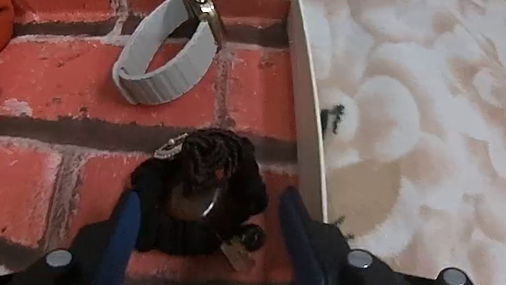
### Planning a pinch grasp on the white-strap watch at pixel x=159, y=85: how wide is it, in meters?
roughly 0.066 m

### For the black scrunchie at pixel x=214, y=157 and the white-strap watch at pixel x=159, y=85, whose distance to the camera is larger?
the white-strap watch

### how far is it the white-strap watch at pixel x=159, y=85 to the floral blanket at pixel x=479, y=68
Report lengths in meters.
roughly 0.227 m

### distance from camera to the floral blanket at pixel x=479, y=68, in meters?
roughly 0.190 m

